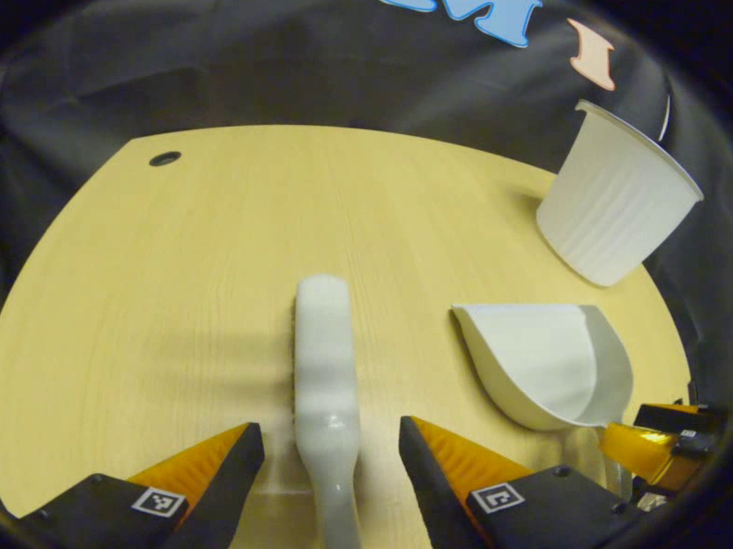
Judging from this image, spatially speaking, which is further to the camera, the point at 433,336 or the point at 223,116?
the point at 223,116

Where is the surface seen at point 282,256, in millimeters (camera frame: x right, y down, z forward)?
(-72, -18, 247)

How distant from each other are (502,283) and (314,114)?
1.501 ft

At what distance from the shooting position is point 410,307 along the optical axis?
0.235 meters

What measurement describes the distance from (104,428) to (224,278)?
0.169m

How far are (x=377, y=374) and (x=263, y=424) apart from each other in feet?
0.279

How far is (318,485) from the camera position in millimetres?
102

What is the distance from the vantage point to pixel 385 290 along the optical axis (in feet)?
0.795

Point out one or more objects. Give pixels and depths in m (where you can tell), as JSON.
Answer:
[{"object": "small broom", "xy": [325, 366]}, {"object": "pale wood table", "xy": [152, 328], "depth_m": 0.178}, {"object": "white ribbed garbage bin", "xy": [614, 198]}, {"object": "dustpan", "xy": [541, 360]}]

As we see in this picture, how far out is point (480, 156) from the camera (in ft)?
1.716

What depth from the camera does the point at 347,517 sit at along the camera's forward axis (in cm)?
8.9

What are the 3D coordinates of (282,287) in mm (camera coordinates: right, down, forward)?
(-66, 11, 226)

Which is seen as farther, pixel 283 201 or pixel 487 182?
pixel 487 182

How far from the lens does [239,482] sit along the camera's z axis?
78mm

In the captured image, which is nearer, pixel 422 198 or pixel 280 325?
pixel 280 325

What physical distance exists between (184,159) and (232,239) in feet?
0.751

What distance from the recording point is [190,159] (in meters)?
0.345

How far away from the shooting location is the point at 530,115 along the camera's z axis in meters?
0.502
